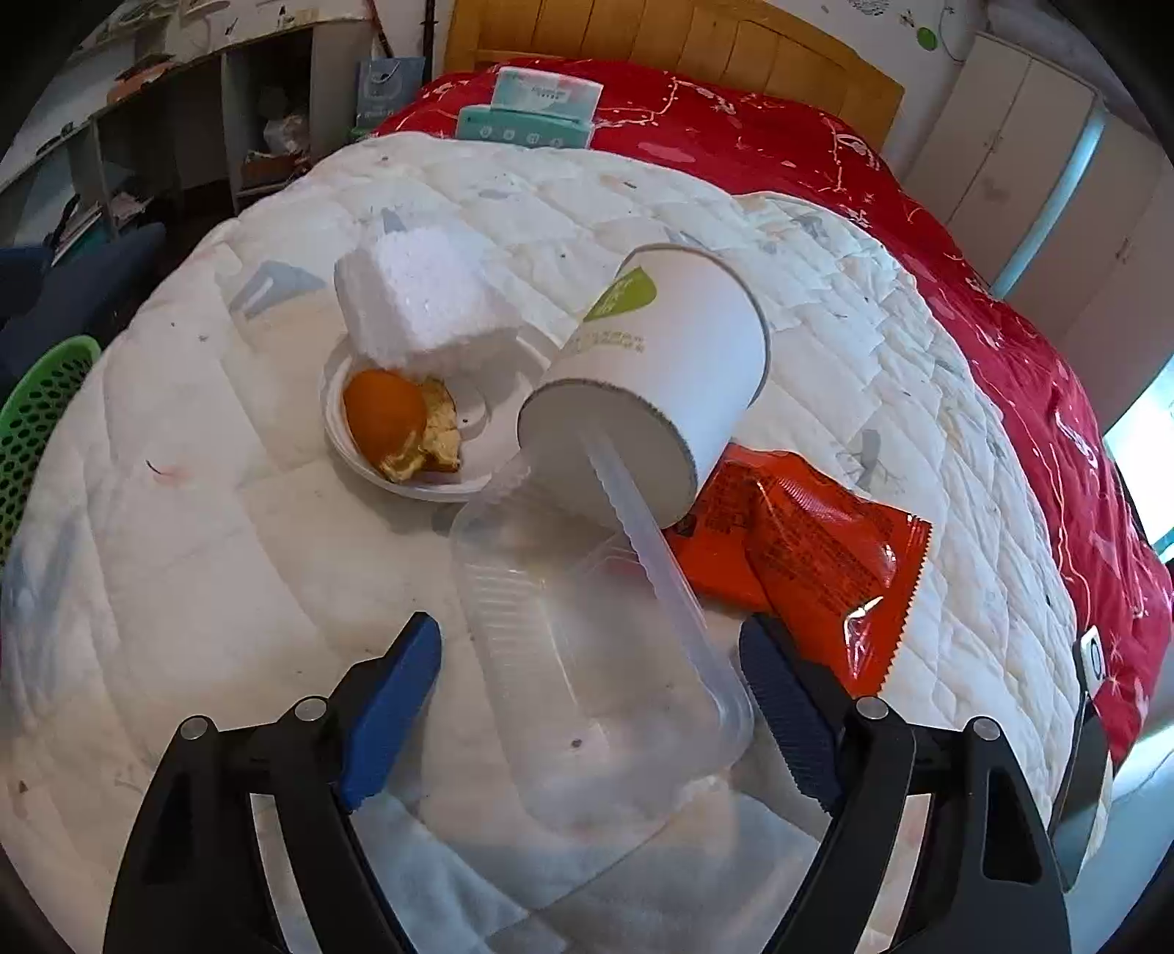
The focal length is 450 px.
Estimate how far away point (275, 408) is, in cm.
13.4
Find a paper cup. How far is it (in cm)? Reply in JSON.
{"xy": [666, 362], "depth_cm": 10.8}
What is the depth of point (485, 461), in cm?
15.1
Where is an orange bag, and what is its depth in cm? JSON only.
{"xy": [772, 538], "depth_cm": 12.5}
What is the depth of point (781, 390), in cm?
21.1
